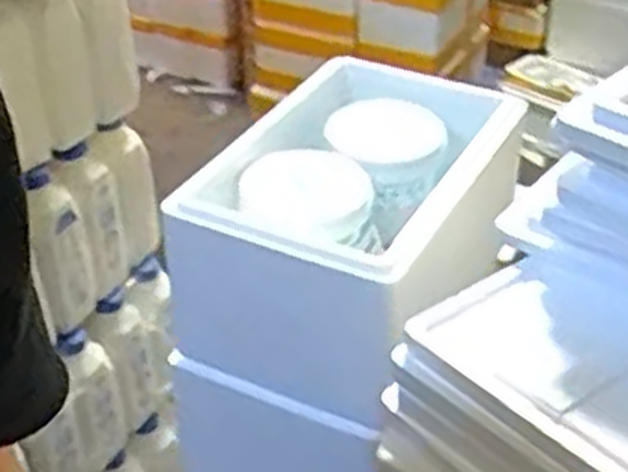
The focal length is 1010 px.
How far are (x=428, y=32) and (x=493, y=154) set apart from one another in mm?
709

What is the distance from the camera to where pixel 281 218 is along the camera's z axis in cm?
91.7

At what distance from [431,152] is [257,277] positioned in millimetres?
236

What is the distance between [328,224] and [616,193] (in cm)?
31.9

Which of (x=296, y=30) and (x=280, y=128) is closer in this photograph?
(x=280, y=128)

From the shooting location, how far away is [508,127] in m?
0.998

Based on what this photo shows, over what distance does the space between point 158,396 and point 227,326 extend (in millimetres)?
398

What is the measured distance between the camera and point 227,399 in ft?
3.614

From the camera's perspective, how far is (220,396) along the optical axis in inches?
43.78

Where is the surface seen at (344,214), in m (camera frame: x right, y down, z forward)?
(0.028, -0.020, 0.925)

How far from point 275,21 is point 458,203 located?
96.9cm

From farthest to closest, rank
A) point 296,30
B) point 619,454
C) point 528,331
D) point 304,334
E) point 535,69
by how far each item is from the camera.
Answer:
point 535,69 > point 296,30 > point 304,334 > point 528,331 > point 619,454

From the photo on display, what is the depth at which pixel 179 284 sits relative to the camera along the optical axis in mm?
928

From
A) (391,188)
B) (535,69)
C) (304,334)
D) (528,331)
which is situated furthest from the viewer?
(535,69)

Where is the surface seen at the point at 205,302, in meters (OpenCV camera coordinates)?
(-0.099, 0.061, 0.917)

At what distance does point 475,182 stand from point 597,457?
496mm

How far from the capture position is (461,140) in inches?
41.38

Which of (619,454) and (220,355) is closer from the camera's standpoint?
(619,454)

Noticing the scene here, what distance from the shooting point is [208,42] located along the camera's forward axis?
102.05 inches

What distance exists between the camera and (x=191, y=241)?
887 millimetres

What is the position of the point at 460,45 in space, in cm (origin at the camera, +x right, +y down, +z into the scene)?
(30.0, -38.9, 204.8)

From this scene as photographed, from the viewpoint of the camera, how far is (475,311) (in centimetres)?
69.7

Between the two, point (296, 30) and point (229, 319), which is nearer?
point (229, 319)
